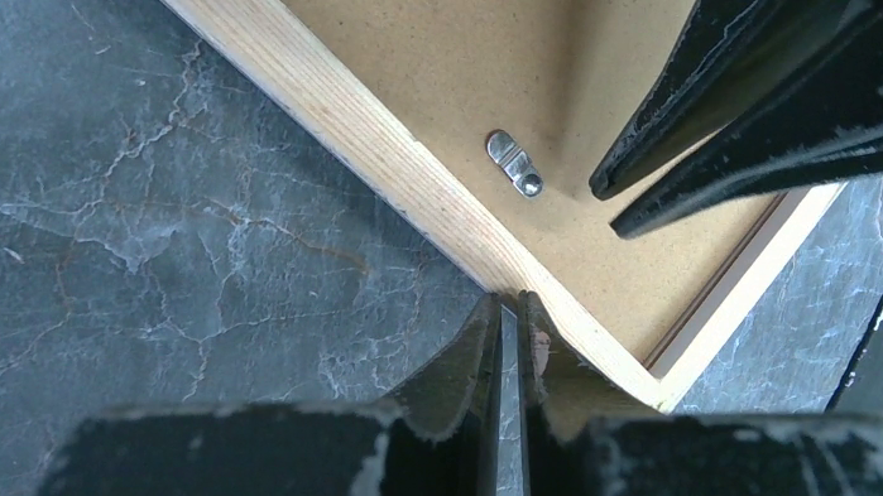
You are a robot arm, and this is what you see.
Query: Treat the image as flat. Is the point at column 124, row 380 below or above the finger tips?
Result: In the image, the point at column 124, row 380 is below the finger tips.
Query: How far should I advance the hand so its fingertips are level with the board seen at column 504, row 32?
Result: The board seen at column 504, row 32: 4.7 centimeters.
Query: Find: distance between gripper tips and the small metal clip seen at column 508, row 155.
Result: That's about 4.0 centimeters.
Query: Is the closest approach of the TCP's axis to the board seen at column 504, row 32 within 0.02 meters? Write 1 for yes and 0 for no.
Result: 0
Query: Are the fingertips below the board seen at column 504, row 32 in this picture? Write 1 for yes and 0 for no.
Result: 1.
